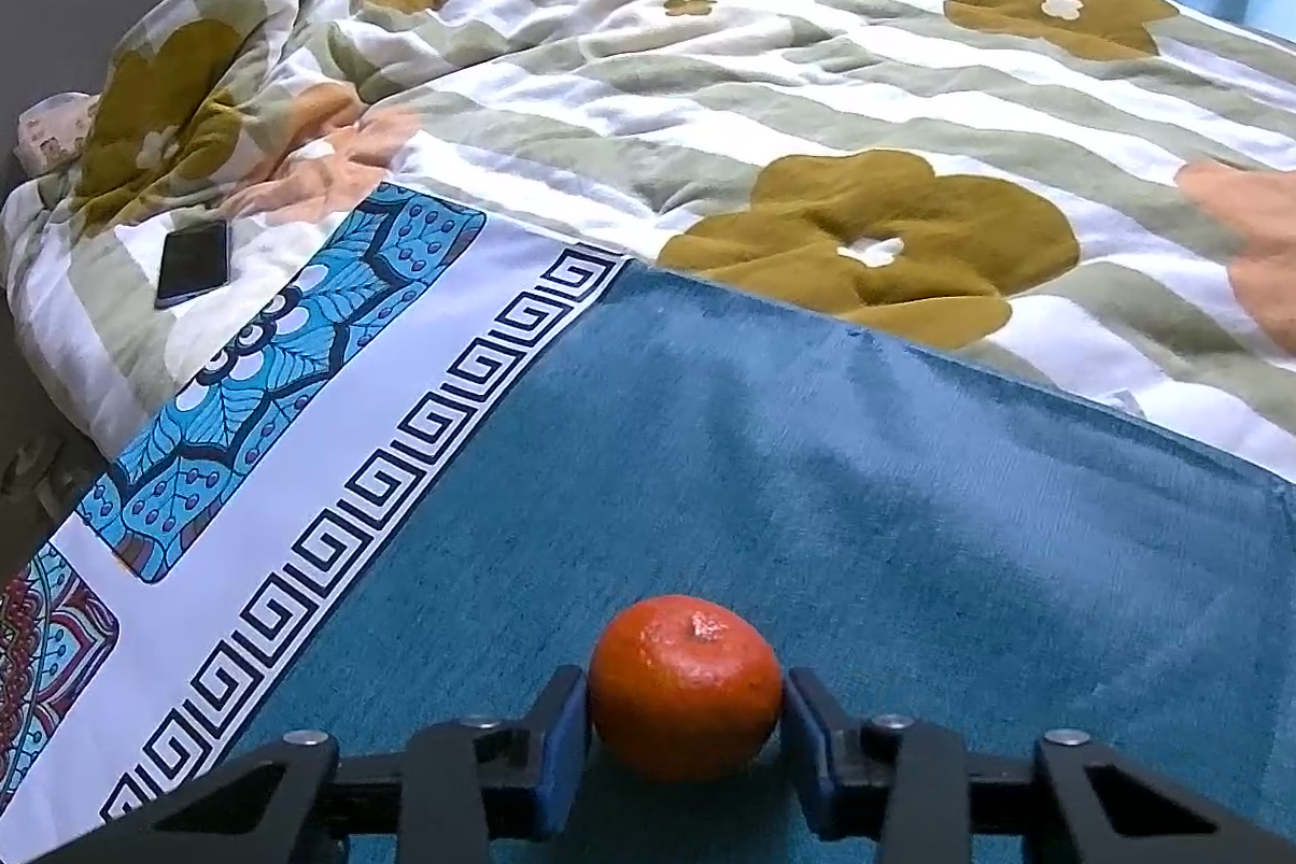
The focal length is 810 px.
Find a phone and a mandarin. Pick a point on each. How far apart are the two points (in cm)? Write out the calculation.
Phone: at (193, 264), depth ≈ 66.7 cm
Mandarin: at (686, 688), depth ≈ 13.1 cm
Gap in the image plane ≈ 54.8 cm
Depth gap = 66.7 − 13.1 = 53.6 cm
Total distance = √(gap in the image plane² + depth gap²) = √(54.8² + 53.6²) = 76.7 cm
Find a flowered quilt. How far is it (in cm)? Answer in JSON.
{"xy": [885, 158], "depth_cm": 59.6}
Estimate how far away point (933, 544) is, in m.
0.188
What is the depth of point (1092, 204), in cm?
53.1
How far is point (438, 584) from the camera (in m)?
0.201
